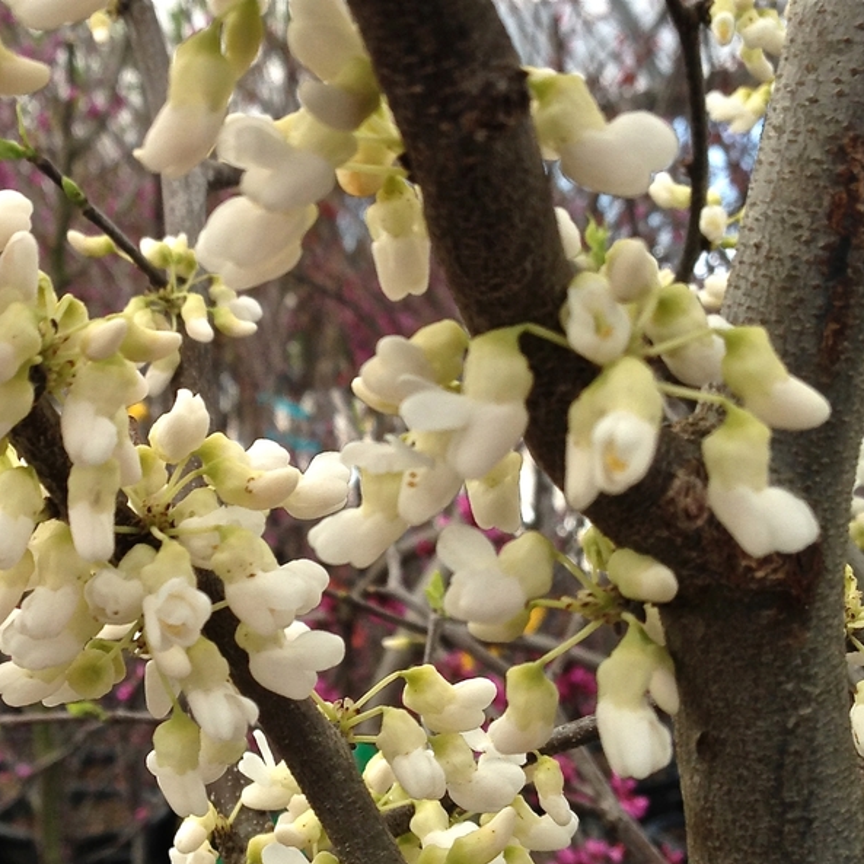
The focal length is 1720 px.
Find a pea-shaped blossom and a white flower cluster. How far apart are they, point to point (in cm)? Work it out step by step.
Pea-shaped blossom: pixel (478, 405), depth: about 24.7 cm
White flower cluster: pixel (698, 362), depth: about 25.6 cm
Gap in the image plane: about 3.4 cm
Depth gap = 25.6 - 24.7 = 0.9 cm
Total distance = sqrt(gap in the image plane^2 + depth gap^2) = sqrt(3.4^2 + 0.9^2) = 3.5 cm
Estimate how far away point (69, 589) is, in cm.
28.3
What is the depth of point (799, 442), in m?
0.278
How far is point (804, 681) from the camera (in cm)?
27.6
